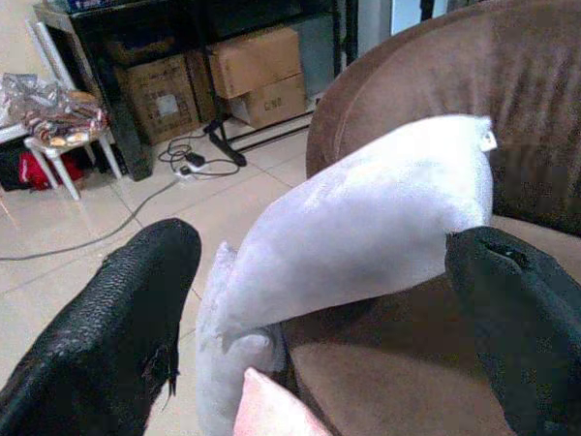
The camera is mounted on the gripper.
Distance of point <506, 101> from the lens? 66.8 cm
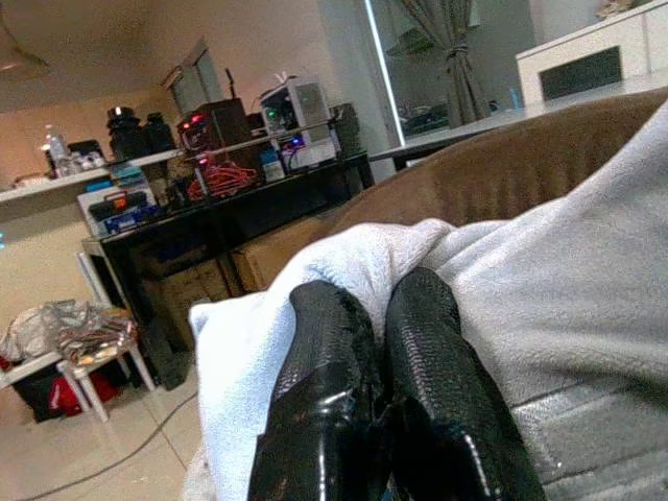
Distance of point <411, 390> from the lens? 6.3 cm
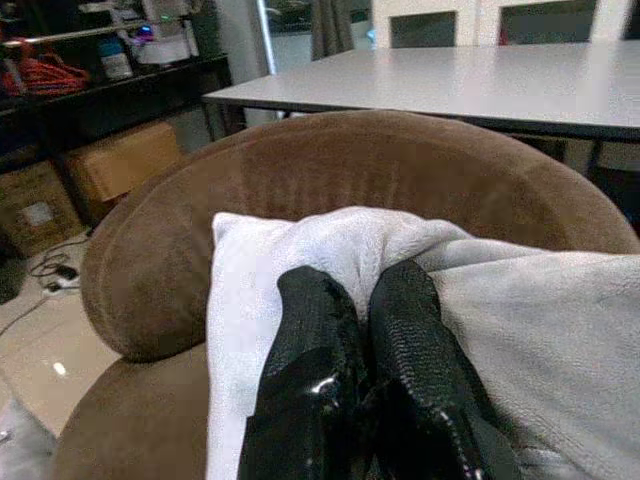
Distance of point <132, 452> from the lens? 57.6 cm
